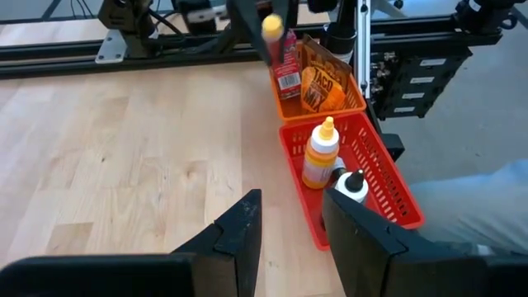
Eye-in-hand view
Query: Please give the horizontal and the vertical move that line up the jaws with the taco packet at column 318, row 87. In cm, please. No need to be exact. Say it as you would aloud.
Result: right six centimetres / up two centimetres
Query: how much further does the gripper need to advance to be level with the yellow squeeze bottle at column 320, row 154
In cm, please. No need to be exact. Say it as you would aloud.
Result: sixteen centimetres
Query: How far laterally do the gripper fingers have to travel to be aligned with the yellow squeeze bottle at column 320, row 154 (cm)? No need to be exact. Say it as you would aloud.
Result: right four centimetres
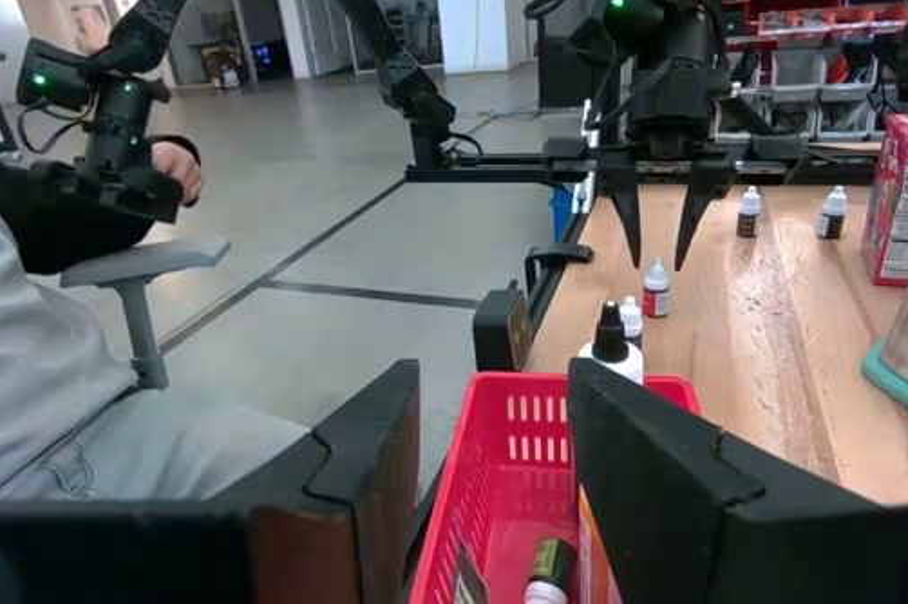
Query: Please give the horizontal and the vertical move that line up the jaws with the red bin at column 532, row 451. In cm, please. No need to be exact. Say it as you would aloud.
Result: right four centimetres / down fifteen centimetres
Query: how much further does the gripper need to advance to be level with the red bin at column 532, row 451
In cm, please. No need to be exact. Say it as you would aloud.
Result: eighteen centimetres
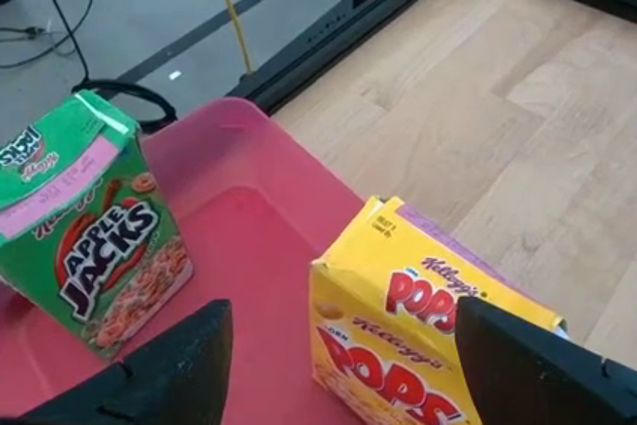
Query: how much further does the gripper need to advance to be level with the pink tray at column 261, row 217
In cm, please. No need to be exact. Say it as you would aloud.
Result: twenty centimetres
